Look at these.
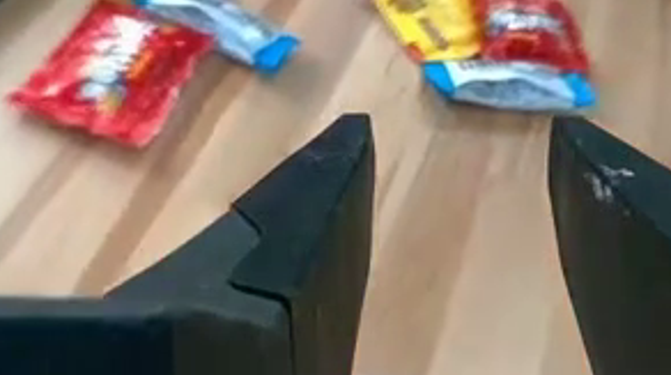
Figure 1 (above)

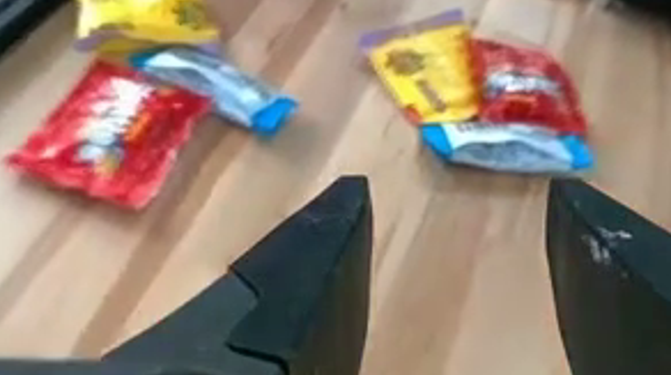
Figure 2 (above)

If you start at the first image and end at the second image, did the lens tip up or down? up
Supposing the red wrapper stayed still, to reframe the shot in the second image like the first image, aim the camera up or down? down
